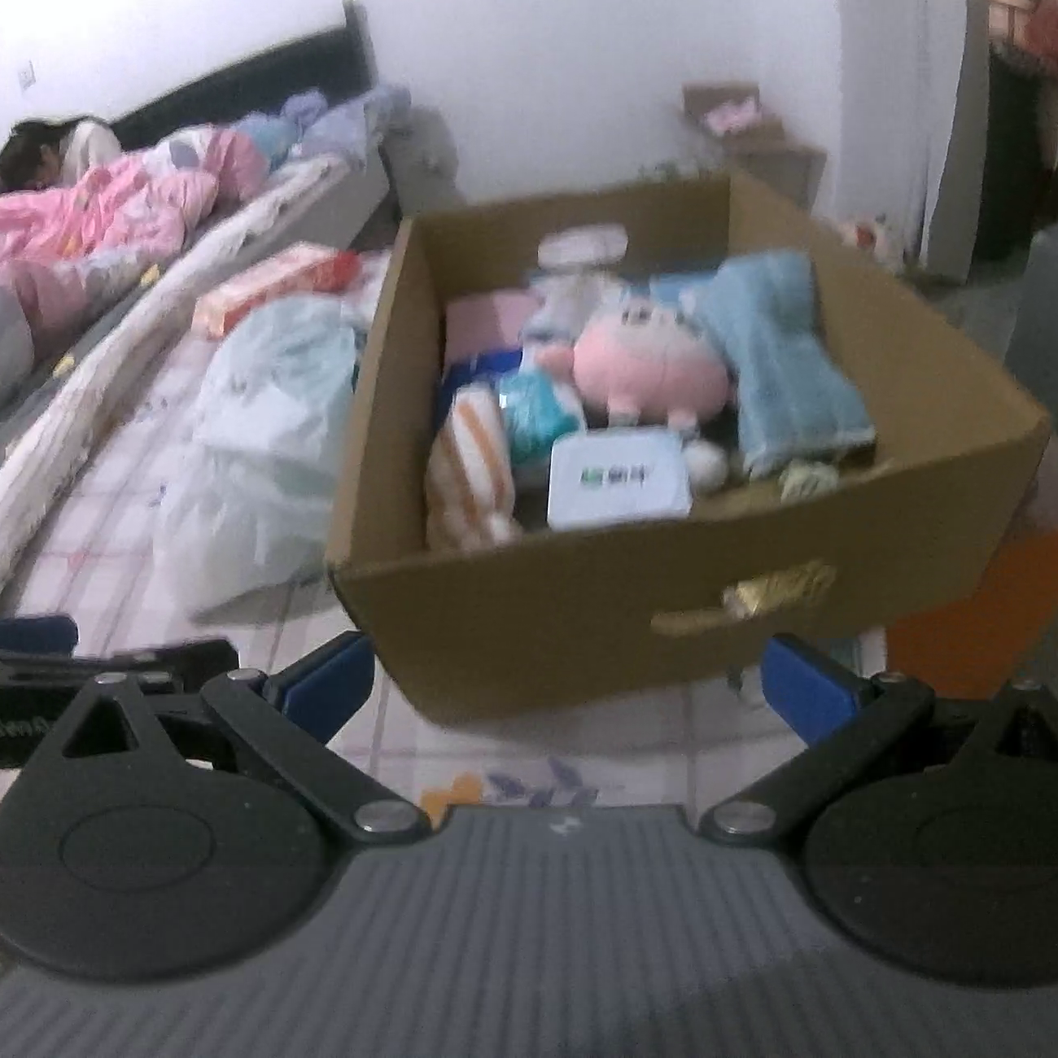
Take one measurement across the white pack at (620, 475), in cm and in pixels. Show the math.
Actual span ≈ 6.3 cm
Edges: (549, 483), (688, 468)
Span in pixels = √((688 − 549)² + (483 − 468)²) = 140 px
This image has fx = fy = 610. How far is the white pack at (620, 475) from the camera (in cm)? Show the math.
Distance from the camera = focal length × actual span ÷ span in pixels = 610 × 6.3 ÷ 140 = 27.4 cm
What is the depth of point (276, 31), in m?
1.368
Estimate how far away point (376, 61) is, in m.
1.477
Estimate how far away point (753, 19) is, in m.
1.366
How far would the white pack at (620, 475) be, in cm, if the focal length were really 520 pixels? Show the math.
Distance from the camera = focal length × actual span ÷ span in pixels = 520 × 6.3 ÷ 140 = 23.4 cm
